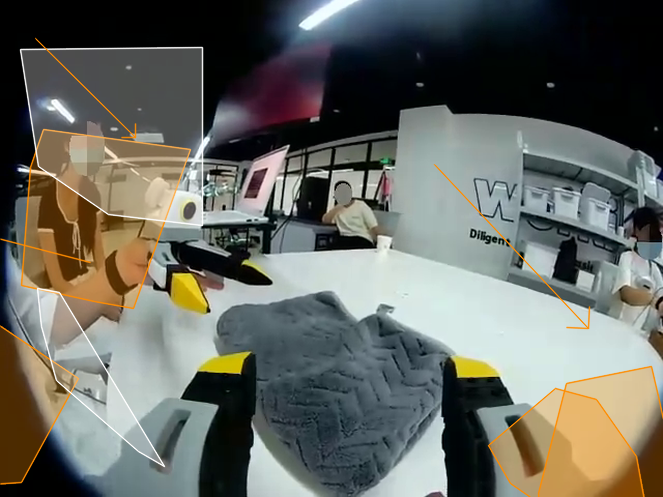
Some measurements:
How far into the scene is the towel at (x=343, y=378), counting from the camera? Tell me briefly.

Roughly 15 cm.

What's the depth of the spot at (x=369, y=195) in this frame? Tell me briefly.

382 cm, roughly.

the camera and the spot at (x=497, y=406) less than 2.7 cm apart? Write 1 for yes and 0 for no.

0

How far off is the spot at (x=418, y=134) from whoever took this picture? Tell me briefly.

Estimated at 246 cm.

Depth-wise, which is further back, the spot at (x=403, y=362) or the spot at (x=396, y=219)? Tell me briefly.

The spot at (x=396, y=219), I'd say.

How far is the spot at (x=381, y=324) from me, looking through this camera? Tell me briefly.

Somewhere near 21 cm.

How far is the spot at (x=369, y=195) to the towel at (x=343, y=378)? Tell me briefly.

390 cm or so.

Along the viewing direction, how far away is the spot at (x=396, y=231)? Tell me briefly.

The depth is 289 cm.

